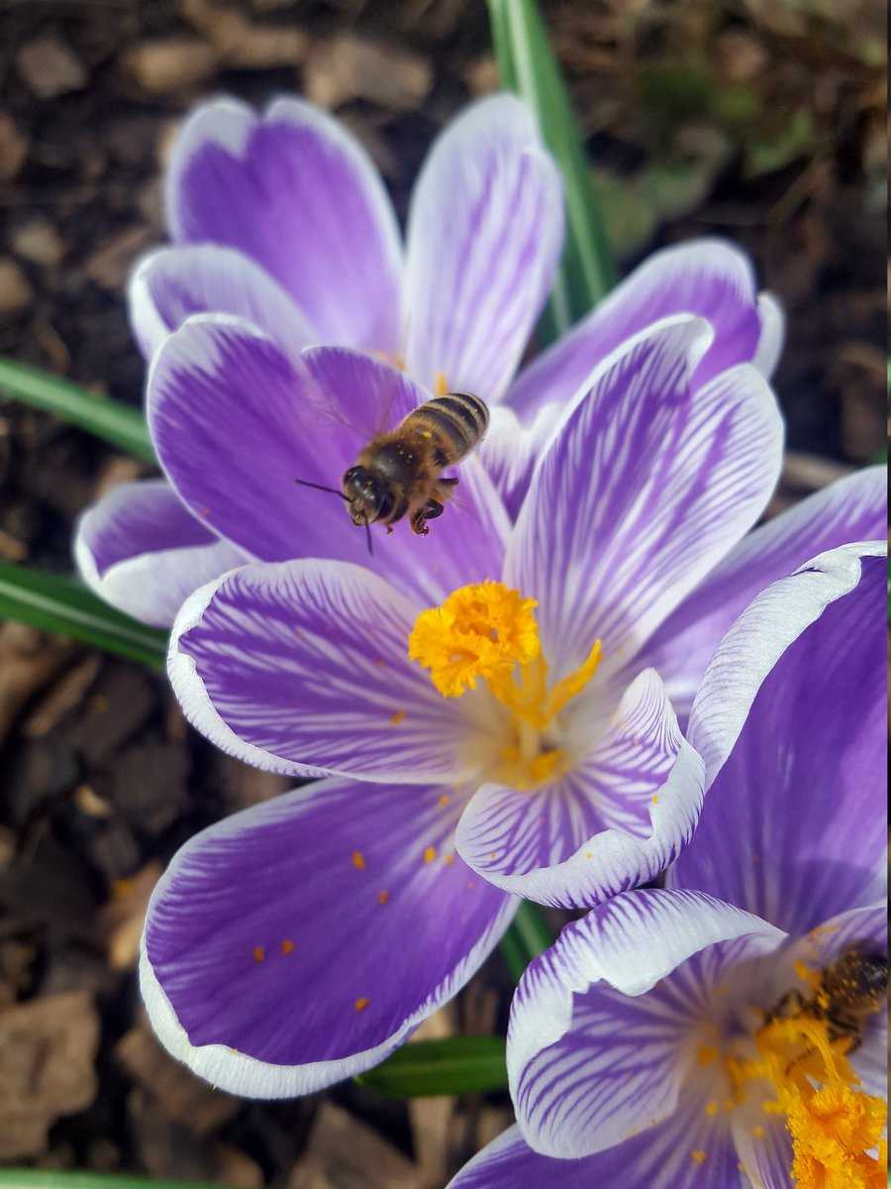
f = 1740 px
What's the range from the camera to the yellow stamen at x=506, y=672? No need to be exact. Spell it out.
Five inches.
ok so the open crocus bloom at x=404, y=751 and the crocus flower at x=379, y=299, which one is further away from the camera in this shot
The crocus flower.
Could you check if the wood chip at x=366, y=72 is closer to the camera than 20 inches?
Yes.
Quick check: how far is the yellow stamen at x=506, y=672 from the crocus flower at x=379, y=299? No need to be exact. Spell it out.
Two inches.
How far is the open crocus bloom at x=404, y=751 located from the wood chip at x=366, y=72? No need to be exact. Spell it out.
Five inches.
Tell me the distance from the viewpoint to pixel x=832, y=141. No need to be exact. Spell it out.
Nine inches.
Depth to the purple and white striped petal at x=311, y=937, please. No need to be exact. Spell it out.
Five inches.
